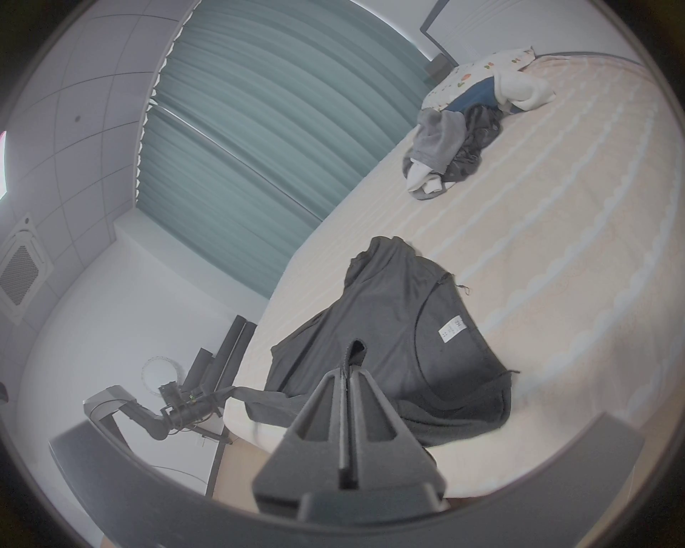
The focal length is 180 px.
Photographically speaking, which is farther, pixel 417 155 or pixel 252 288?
pixel 252 288

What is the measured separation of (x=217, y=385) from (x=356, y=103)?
10.364 ft

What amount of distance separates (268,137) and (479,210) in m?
1.79

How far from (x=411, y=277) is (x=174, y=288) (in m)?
2.90

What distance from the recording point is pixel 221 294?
7.728 ft

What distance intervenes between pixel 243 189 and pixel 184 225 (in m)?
1.14

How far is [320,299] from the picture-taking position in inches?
22.14

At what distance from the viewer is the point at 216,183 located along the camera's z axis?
1633 millimetres

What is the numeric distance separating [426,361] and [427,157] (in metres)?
0.37

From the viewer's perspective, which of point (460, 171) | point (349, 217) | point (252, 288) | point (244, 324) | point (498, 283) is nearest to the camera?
point (498, 283)

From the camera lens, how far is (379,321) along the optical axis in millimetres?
302

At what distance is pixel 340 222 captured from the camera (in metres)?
0.98

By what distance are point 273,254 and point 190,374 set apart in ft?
5.92

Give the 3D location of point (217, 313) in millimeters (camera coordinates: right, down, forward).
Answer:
(-1729, 542, 2244)

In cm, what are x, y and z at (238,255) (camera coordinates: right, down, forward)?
(-139.9, -24.6, 228.8)

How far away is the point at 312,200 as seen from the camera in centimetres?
174.5

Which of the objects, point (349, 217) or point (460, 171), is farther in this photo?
point (349, 217)

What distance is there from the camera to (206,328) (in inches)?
81.00

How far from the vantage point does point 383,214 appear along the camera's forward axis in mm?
555

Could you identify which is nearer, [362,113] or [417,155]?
[417,155]

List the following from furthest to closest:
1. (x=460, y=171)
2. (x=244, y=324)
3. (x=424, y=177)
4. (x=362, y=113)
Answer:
(x=244, y=324)
(x=362, y=113)
(x=424, y=177)
(x=460, y=171)

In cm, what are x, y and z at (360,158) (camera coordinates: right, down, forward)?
(15.9, -99.7, 143.7)

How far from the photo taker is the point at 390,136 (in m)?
1.29
